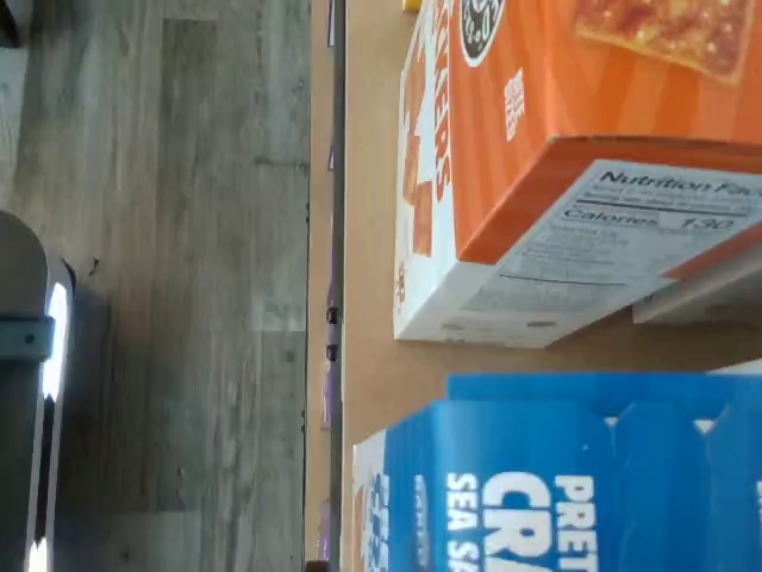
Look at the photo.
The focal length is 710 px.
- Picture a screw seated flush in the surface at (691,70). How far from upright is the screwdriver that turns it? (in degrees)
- 0 degrees.
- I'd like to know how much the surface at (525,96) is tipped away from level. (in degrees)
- 88 degrees.
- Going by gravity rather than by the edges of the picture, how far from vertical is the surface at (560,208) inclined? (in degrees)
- 0 degrees.
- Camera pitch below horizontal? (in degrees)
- 74 degrees.
